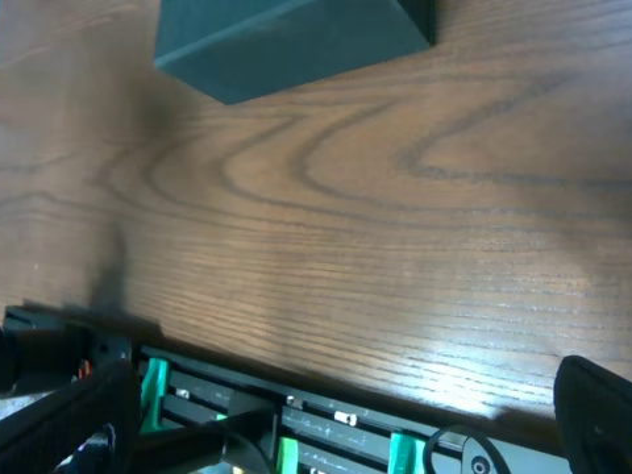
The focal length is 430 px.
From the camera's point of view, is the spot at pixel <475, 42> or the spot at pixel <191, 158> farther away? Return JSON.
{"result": "spot at pixel <191, 158>"}

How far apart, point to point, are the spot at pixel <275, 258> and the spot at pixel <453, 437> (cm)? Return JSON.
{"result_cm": 18.5}

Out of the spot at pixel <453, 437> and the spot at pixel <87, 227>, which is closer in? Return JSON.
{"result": "spot at pixel <453, 437>"}

